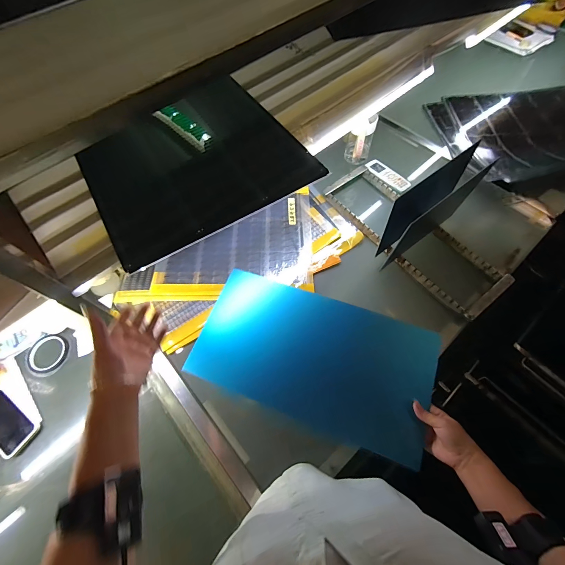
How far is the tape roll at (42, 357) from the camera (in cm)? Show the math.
Edge pixels: (28, 354), (68, 354)
Real size ≈ 9.9 cm
Size in pixels = 68 - 28 = 40 px
Focal length ≈ 290 px
Distance from the camera = focal length · real size / size in pixels = 290 · 9.9 / 40 = 71.8 cm
